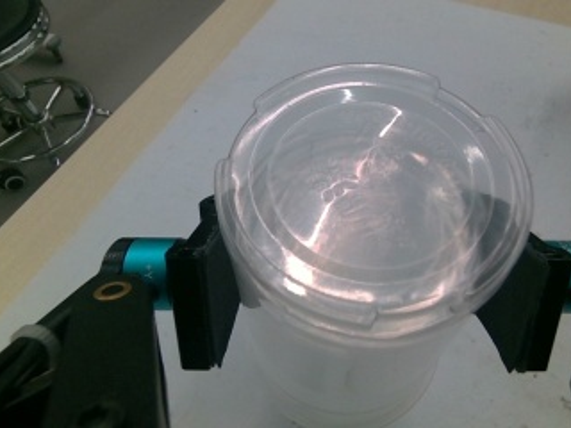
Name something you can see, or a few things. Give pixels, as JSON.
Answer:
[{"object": "clear plastic lid", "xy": [373, 188]}]

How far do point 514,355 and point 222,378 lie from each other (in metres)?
0.19

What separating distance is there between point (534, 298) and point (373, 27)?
1.294 ft

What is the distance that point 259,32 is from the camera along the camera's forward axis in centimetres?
41.0

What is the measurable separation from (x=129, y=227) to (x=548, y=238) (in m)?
0.30

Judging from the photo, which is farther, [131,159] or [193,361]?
[131,159]

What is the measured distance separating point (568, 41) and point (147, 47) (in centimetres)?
140.3

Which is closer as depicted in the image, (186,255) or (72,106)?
(186,255)

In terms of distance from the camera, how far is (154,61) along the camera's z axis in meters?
1.40

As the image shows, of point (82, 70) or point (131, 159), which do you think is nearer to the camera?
point (131, 159)

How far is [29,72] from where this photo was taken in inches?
55.53

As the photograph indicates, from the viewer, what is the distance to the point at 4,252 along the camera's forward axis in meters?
0.32

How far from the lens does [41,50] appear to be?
146.5 centimetres

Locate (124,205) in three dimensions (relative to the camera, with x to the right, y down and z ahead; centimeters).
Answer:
(-12.2, -0.6, 30.5)

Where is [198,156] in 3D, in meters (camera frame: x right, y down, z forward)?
(-0.070, -0.048, 0.325)

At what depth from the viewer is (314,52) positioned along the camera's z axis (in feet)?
1.27

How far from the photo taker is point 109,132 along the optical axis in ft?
1.24

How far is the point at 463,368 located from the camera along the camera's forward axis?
0.728 feet
